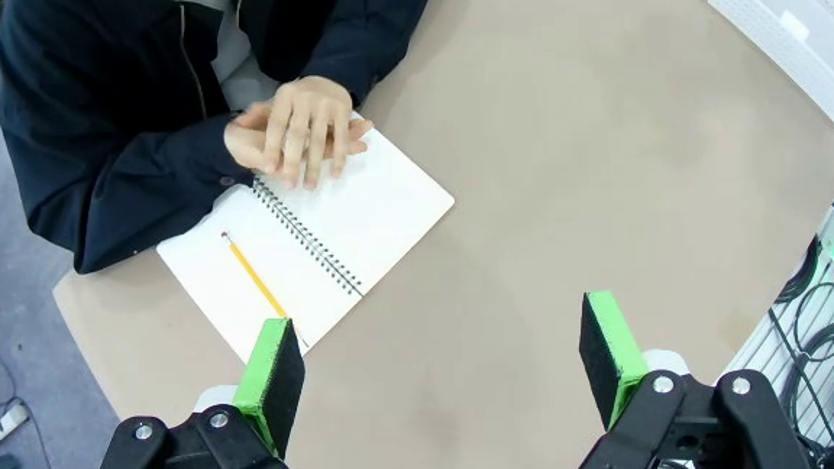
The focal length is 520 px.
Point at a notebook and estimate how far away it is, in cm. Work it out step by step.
Position in the image: (307, 259)
Opposite edges: (208, 318), (408, 158)
Size in the image = sqrt((408 - 208)^2 + (318 - 158)^2) = 256 px
Real size ≈ 28.5 cm
Distance from the camera = focal length * real size / size in the image = 520 * 28.5 / 256 = 57.9 cm
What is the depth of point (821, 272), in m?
0.591
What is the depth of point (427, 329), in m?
0.514
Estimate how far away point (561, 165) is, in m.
0.560
